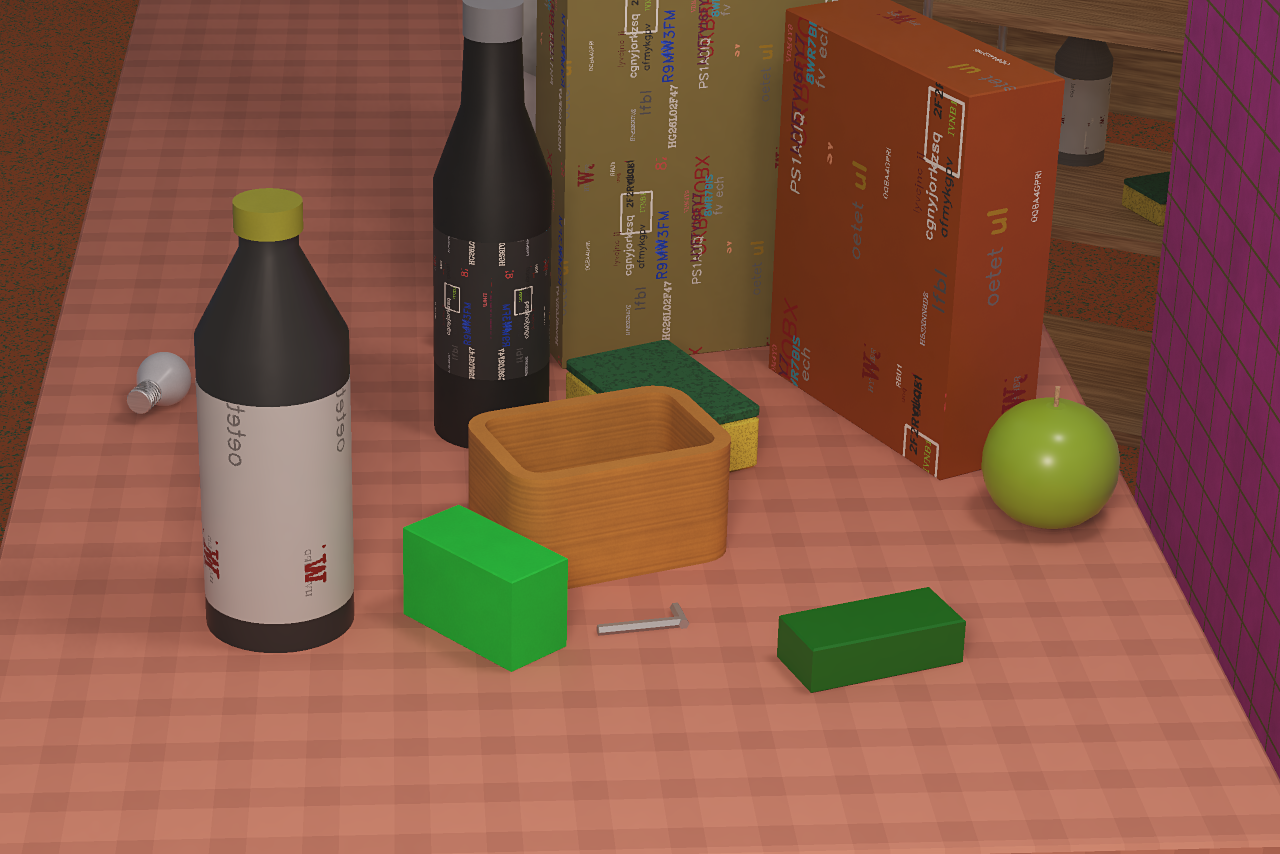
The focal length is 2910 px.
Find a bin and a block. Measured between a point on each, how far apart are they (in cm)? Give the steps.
Bin: pixel (612, 497), depth ≈ 135.8 cm
Block: pixel (485, 587), depth ≈ 129.1 cm
Difference across the image ≈ 6.8 cm
Depth difference = 135.8 − 129.1 = 6.7 cm
Distance = √(difference across the image² + depth difference²) = √(6.8² + 6.7²) = 9.5 cm
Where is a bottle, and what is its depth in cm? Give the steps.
Position in the image: (490, 235)
Edges: (433, 224), (551, 224)
Size in pixels = 551 − 433 = 118 px
Physical size ≈ 5.9 cm
Distance from the camera = focal length × physical size ÷ size in pixels = 2910 × 5.9 ÷ 118 = 145.5 cm
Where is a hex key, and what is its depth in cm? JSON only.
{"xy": [646, 624], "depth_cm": 133.2}
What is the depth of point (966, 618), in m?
1.352
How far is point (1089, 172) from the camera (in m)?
3.357
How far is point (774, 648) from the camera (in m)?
1.322
